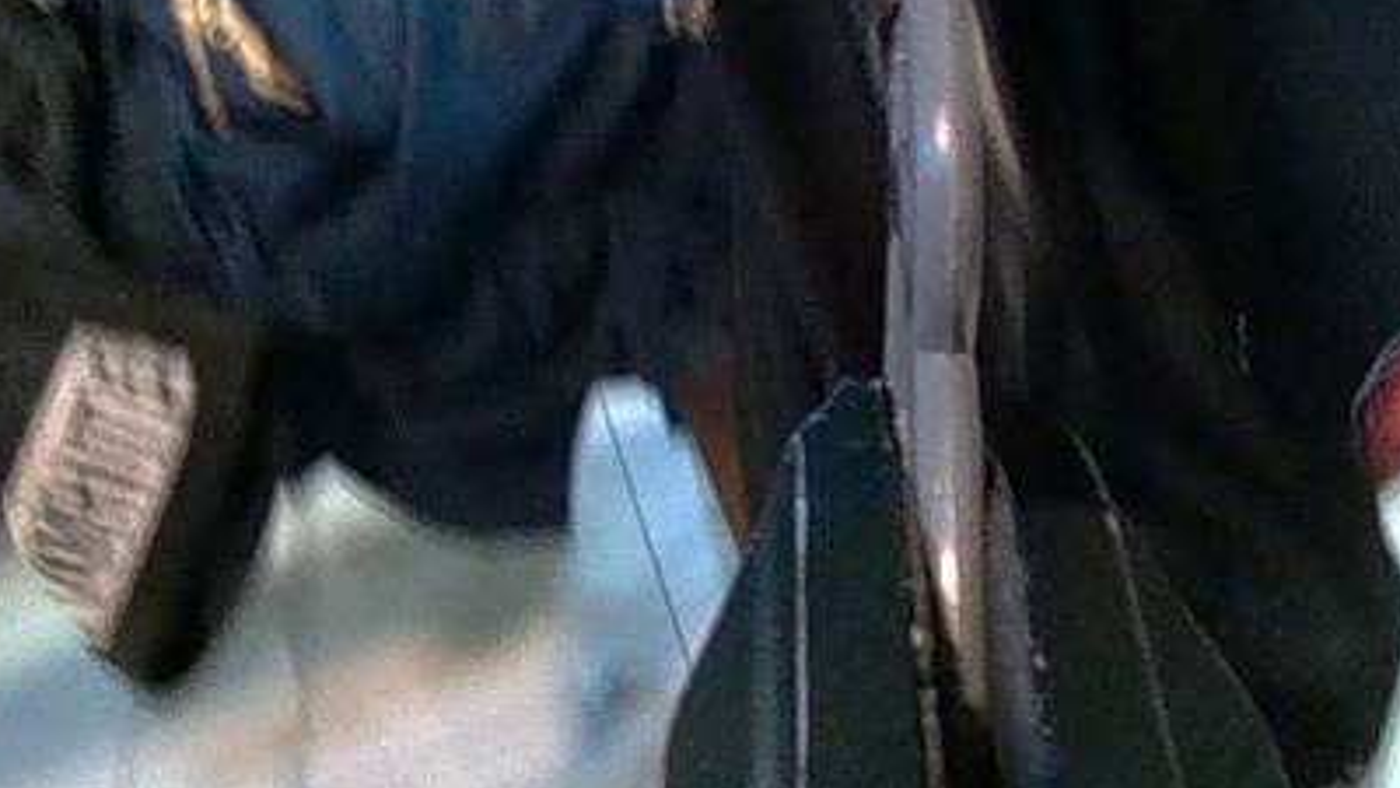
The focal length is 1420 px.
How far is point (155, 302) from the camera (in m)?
0.613
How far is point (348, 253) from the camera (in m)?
0.614
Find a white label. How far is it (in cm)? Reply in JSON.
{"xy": [110, 432], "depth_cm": 61.8}
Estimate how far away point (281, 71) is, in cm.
61.2
